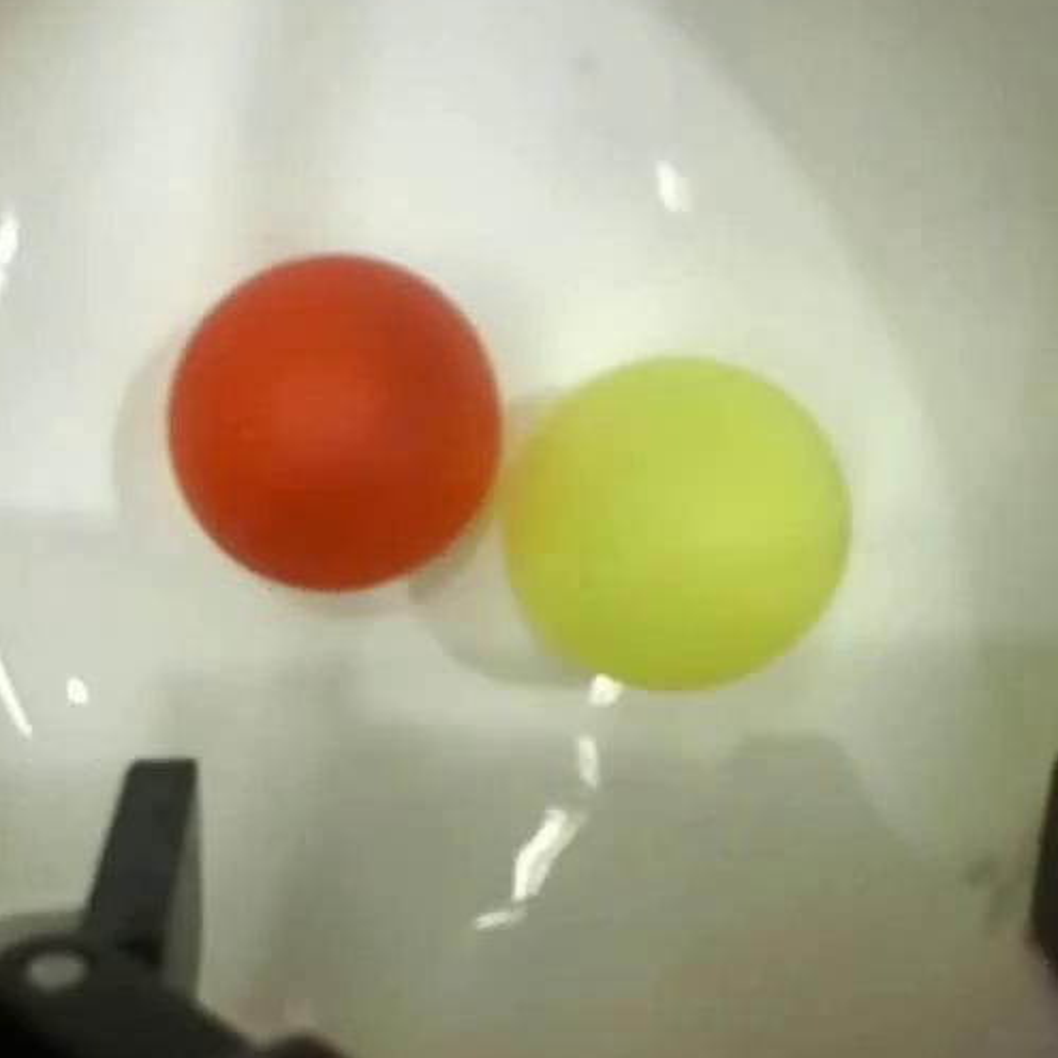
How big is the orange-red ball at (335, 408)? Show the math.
Physical size ~ 3.9 cm
Edges: (335, 257), (335, 590)
Apparent size = 590 - 257 = 333 px
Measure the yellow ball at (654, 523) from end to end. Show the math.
Physical size ~ 4.1 cm
Edges: (503, 523), (849, 523)
Apparent size = 849 - 503 = 346 px
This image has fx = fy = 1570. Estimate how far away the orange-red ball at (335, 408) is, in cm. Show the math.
Depth = focal length * physical size / apparent size = 1570 * 3.9 / 333 = 18.4 cm
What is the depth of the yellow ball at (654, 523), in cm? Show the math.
Depth = focal length * physical size / apparent size = 1570 * 4.1 / 346 = 18.6 cm
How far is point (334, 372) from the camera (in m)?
0.175
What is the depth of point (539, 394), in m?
0.203
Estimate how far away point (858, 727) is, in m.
0.205
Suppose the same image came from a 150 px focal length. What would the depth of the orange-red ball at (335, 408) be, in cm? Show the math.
Depth = focal length * physical size / apparent size = 150 * 3.9 / 333 = 1.8 cm
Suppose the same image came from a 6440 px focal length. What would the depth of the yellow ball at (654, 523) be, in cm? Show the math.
Depth = focal length * physical size / apparent size = 6440 * 4.1 / 346 = 76.3 cm
